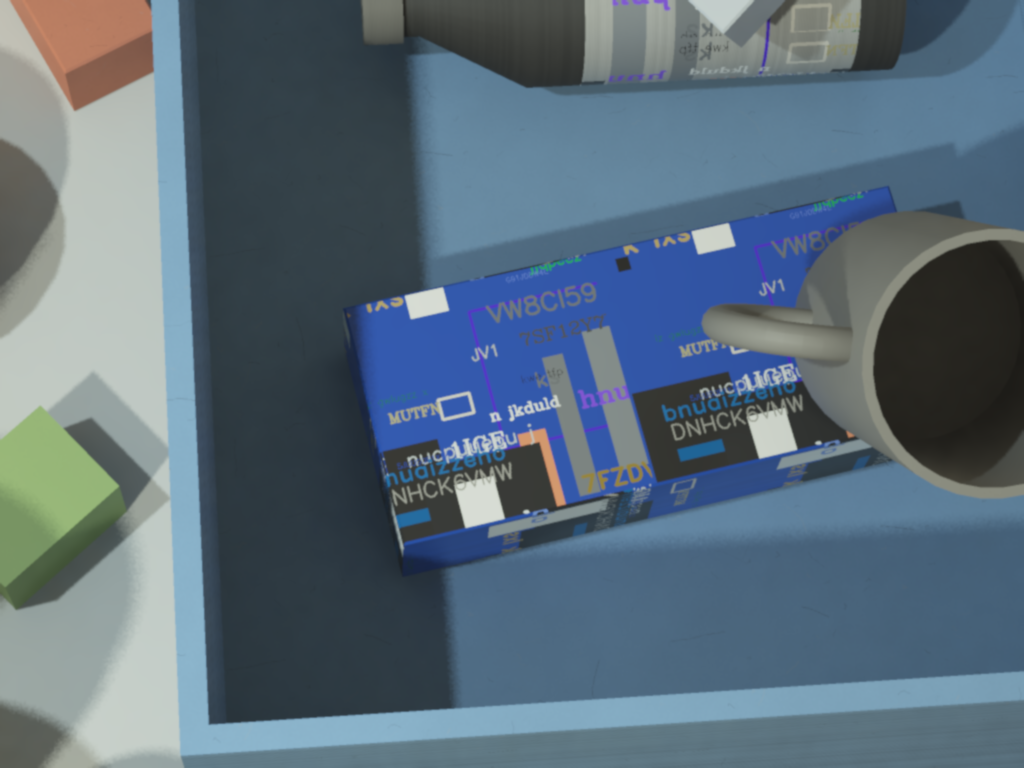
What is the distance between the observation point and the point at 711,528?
89.9 cm

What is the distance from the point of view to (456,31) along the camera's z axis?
90.8 centimetres

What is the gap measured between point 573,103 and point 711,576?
0.171 m

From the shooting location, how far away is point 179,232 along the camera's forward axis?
2.619 ft

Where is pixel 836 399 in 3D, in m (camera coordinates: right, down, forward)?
(0.095, 0.005, 0.812)

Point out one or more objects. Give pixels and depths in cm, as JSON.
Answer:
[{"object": "box", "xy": [593, 389], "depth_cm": 87.2}, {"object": "mug", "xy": [920, 349], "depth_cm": 86.5}]

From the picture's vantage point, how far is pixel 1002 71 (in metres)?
0.957

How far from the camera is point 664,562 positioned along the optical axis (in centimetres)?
89.4

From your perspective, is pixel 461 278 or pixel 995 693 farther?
pixel 461 278

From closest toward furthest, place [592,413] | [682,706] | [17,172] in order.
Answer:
1. [682,706]
2. [592,413]
3. [17,172]

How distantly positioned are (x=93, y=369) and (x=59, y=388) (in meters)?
0.013

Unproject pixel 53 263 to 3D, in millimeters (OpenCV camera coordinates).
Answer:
(-152, -40, 921)

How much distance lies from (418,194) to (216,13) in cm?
9.6

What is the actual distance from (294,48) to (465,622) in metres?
0.209

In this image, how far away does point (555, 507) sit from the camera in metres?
0.859

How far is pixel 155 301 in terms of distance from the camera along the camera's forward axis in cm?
91.9

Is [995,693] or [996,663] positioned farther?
[996,663]

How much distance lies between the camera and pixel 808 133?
946 millimetres
